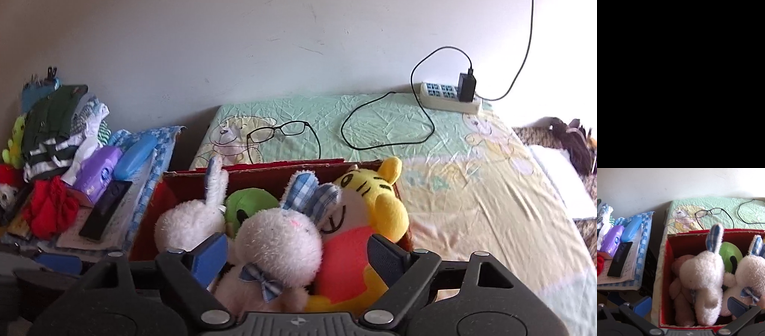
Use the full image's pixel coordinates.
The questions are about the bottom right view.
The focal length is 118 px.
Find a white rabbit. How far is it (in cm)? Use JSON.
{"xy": [703, 277], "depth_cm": 15.8}
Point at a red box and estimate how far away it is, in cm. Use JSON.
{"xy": [668, 274], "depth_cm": 23.4}
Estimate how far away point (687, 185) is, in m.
0.490
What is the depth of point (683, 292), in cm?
23.1
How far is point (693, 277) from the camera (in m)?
0.162
